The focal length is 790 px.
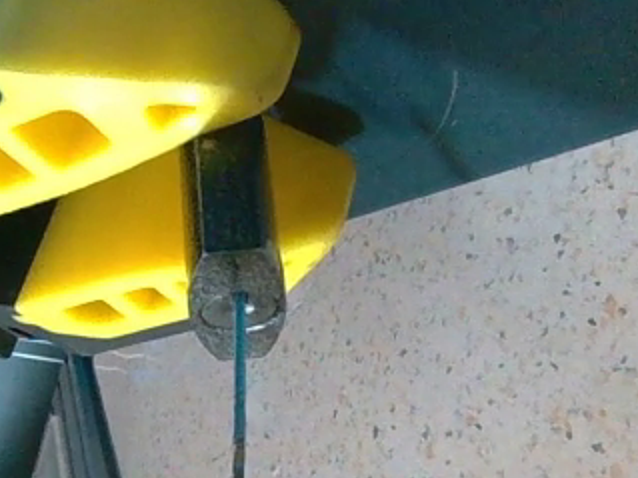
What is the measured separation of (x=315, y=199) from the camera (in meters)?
0.122

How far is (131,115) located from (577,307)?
0.457ft

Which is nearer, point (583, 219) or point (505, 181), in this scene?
point (583, 219)

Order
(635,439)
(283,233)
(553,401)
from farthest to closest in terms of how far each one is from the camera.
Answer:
1. (553,401)
2. (635,439)
3. (283,233)

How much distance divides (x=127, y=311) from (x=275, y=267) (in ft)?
0.156

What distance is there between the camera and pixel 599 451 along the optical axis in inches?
7.24

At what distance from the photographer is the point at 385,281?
0.277 m

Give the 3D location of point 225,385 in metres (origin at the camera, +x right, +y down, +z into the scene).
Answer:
(-0.047, 0.072, 0.382)

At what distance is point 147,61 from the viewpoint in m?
0.094

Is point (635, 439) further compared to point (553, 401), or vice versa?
point (553, 401)

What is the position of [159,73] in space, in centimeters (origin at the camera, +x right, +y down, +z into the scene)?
(-1.9, -2.0, 9.4)

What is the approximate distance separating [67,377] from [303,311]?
0.447 metres

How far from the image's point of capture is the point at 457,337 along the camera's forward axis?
23.7 centimetres

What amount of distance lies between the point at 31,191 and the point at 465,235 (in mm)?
163

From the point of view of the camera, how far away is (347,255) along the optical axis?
30.5 centimetres

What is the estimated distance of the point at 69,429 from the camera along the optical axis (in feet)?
2.151

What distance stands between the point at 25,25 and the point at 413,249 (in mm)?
191

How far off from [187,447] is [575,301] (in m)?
0.265

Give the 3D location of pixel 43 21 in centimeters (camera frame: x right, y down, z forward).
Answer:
(-3.2, -2.5, 9.0)

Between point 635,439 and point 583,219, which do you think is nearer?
point 635,439

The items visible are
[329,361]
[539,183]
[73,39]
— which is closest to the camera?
[73,39]

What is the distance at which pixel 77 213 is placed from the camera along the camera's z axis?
0.129 metres

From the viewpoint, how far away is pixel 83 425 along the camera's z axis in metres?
0.613
